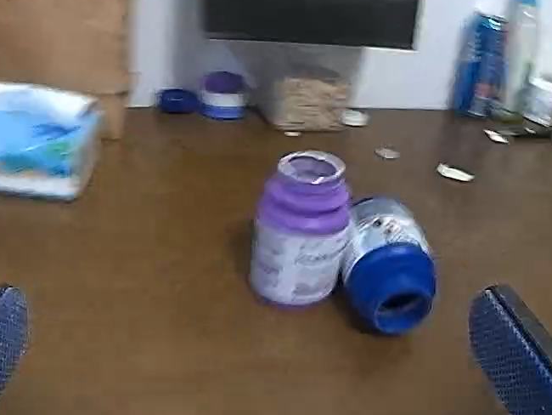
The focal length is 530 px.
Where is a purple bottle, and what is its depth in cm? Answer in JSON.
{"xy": [304, 205], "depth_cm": 31.7}
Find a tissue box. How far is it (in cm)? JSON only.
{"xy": [49, 167], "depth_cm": 41.3}
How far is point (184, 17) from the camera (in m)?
0.66
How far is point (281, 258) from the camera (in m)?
0.33
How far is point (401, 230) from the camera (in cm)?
33.2
